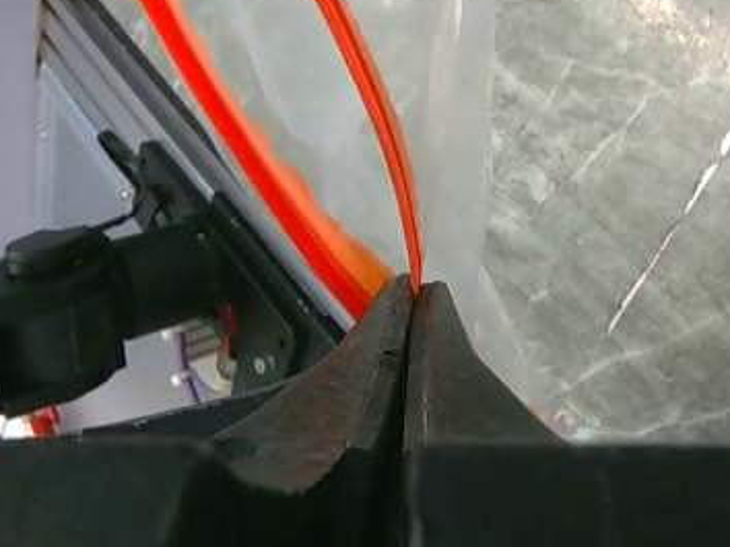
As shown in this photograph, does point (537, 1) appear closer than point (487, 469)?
No

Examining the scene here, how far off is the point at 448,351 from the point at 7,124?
722mm

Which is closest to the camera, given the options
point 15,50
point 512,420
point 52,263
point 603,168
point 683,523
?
point 683,523

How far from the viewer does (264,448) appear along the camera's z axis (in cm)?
7.7

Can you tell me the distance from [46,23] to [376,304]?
64.2 centimetres

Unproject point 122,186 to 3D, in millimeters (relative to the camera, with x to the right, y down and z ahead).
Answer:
(-180, -66, 621)

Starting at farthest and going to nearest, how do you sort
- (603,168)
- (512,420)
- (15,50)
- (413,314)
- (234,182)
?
(15,50) → (234,182) → (603,168) → (413,314) → (512,420)

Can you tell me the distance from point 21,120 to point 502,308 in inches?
21.83

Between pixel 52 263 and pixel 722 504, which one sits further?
pixel 52 263

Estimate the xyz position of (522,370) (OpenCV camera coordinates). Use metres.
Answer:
(0.069, 0.042, 0.351)

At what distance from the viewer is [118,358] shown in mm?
487

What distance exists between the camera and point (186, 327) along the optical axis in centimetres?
58.6

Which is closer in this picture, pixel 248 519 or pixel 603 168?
pixel 248 519

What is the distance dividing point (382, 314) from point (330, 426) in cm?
4.0

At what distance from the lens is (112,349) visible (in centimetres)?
47.9

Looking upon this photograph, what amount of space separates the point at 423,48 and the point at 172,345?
0.46 meters

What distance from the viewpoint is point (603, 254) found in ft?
0.98

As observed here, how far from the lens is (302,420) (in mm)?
86

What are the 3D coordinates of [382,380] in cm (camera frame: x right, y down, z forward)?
(0.2, 1.2, 9.7)

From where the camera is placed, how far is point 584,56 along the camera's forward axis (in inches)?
11.09

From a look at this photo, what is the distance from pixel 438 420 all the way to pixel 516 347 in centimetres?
27.2

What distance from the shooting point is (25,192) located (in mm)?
801

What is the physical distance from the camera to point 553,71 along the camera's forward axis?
29.5 centimetres
